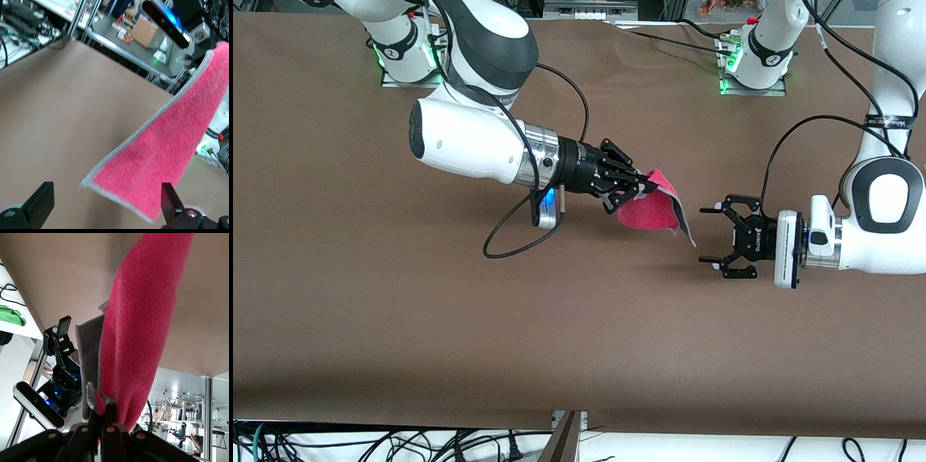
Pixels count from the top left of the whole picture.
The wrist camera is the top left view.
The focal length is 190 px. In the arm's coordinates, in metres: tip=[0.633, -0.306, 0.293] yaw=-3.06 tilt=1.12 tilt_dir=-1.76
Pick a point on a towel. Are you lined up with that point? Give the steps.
Towel: at (175, 134)
Spot straight below the gripper: (108, 186)
Gap right in the image: about 0.040 m
Gap up in the image: about 0.032 m
Image right, in the arm's axes = (cos(yaw), sin(yaw)) = (cos(-3.06), sin(-3.06)) = (-0.997, -0.082)
Image up, in the arm's axes = (-sin(yaw), cos(yaw)) = (0.082, -0.997)
Move = gap right * image right + gap up * image up = 0.040 * (-0.997, -0.082) + 0.032 * (0.082, -0.997) = (-0.037, -0.035) m
New position = tip + move = (0.633, -0.306) + (-0.037, -0.035) = (0.596, -0.341) m
Length of the move = sqrt((-0.037)^2 + (-0.035)^2) = 0.051 m
Lined up (within 0.02 m)? 0.051 >= 0.02, so no
